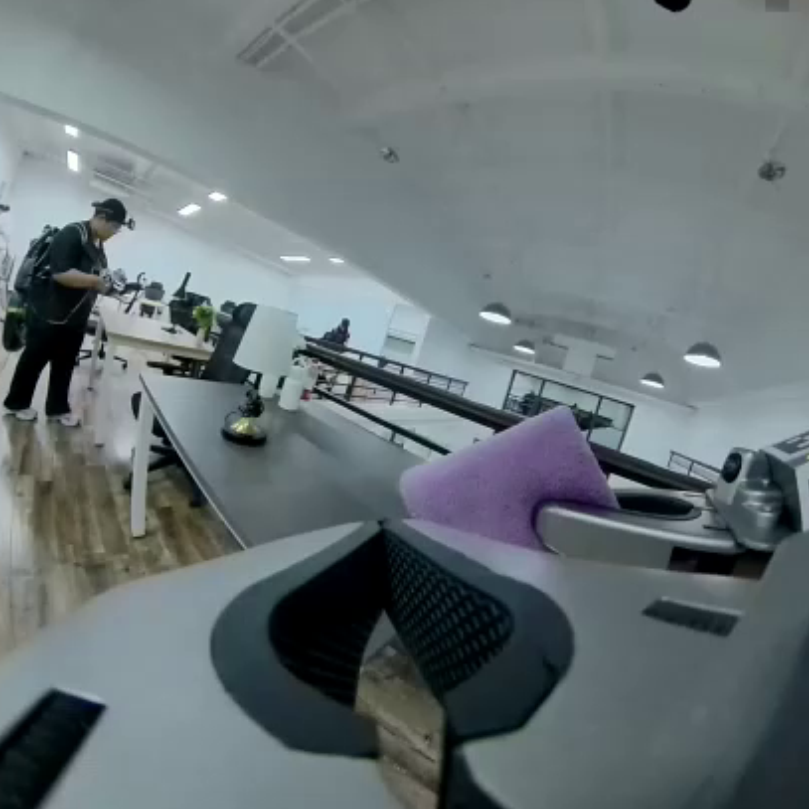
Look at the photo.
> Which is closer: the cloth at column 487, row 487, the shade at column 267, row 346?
cloth
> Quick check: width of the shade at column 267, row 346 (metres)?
0.128
